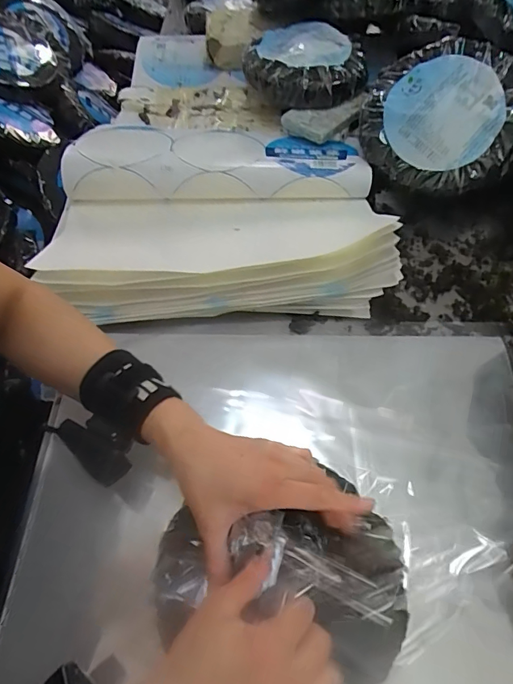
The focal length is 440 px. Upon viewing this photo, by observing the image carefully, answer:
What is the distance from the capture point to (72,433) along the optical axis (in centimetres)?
38.9

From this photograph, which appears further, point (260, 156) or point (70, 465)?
point (260, 156)

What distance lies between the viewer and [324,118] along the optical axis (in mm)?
661

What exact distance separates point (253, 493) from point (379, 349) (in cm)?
24.8

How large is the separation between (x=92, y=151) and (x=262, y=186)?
24.1cm

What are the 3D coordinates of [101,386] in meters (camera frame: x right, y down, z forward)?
(-0.135, 0.039, 0.383)

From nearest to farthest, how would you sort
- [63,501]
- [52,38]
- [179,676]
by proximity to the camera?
[179,676], [63,501], [52,38]

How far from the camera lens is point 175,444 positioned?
14.17 inches

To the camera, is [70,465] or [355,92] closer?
[70,465]

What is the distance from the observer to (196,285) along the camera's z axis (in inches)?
20.00

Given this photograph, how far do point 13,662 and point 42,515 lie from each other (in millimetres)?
124

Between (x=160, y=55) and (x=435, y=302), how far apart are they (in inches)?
26.43

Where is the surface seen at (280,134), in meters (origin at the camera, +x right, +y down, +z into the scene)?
(0.036, -0.321, 0.677)

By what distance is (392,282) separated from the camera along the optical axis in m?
0.516

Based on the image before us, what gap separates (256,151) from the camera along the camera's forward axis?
0.634 m

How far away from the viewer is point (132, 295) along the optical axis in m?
0.512

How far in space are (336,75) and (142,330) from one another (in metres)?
0.472

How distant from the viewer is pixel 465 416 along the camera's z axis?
454 mm

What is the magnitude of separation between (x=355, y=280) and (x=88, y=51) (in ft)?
3.425

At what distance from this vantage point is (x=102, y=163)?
59.4 centimetres

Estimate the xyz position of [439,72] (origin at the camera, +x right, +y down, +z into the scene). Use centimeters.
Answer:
(24.2, -35.7, 57.8)

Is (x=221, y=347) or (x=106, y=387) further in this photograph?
(x=221, y=347)

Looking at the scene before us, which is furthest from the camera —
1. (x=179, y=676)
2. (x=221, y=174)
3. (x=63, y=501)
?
(x=221, y=174)
